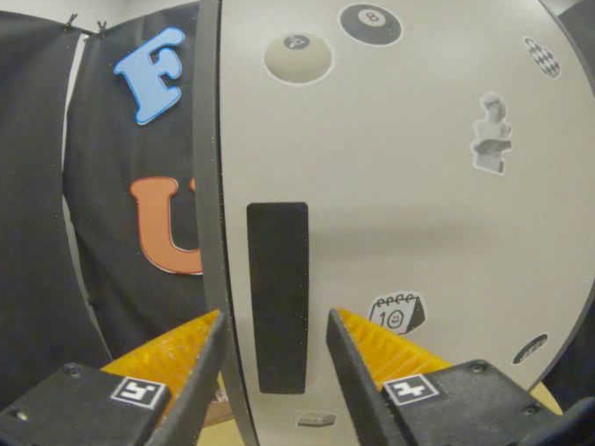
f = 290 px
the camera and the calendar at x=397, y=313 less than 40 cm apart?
yes
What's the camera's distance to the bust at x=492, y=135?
The depth is 15.8 cm.
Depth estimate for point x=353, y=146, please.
Point x=353, y=146 sits about 17.1 cm away.
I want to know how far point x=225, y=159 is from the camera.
It's roughly 18.0 cm from the lens.
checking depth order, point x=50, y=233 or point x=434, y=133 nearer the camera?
Should be point x=434, y=133.
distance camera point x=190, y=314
It's roughly 82.3 cm from the lens.
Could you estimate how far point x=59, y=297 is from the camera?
About 76.8 cm.
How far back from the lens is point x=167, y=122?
Depth: 77.0 cm.
